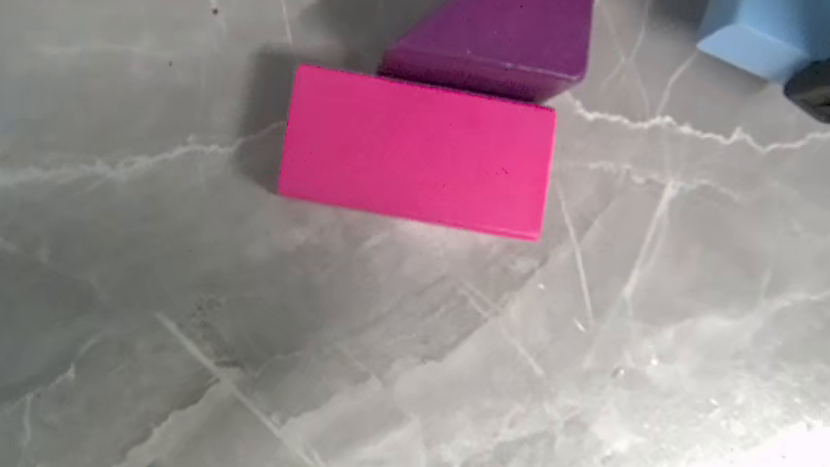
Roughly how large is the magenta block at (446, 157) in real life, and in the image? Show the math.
Actual size ≈ 5.9 cm
Edge pixels: (286, 129), (549, 175)
Apparent size = √((549 − 286)² + (175 − 129)²) = 267 px
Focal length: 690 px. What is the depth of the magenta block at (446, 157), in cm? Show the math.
Distance from the camera = focal length × actual size ÷ apparent size = 690 × 5.9 ÷ 267 = 15.2 cm
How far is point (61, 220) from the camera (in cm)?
16.8
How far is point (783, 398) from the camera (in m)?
0.166
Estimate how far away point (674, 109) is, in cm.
17.2
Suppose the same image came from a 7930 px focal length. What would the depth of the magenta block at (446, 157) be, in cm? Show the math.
Distance from the camera = focal length × actual size ÷ apparent size = 7930 × 5.9 ÷ 267 = 175.2 cm
